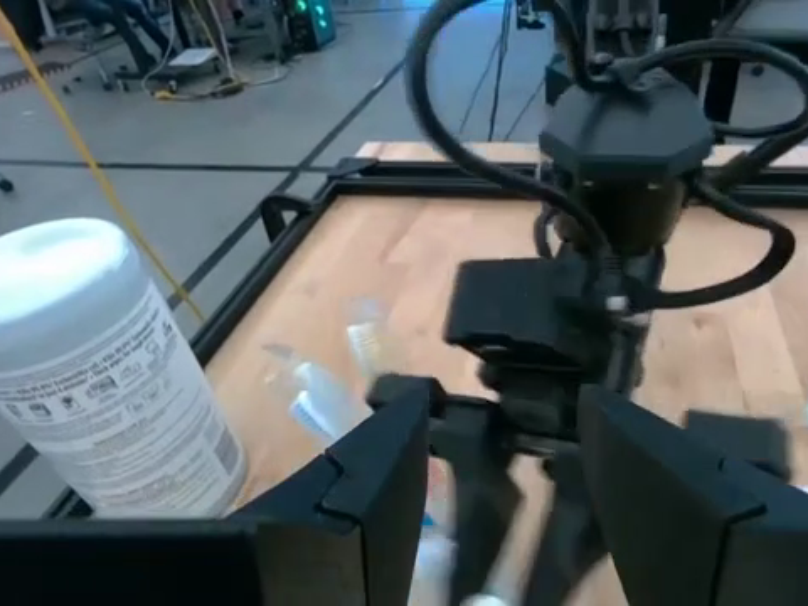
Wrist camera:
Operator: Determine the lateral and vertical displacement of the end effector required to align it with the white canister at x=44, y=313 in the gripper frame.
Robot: 0.213 metres to the left, then 0.039 metres down
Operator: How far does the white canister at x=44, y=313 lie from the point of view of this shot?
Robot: 0.269 metres
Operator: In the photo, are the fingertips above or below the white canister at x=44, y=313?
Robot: Below
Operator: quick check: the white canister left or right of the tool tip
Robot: Left
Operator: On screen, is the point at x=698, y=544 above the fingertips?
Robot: No
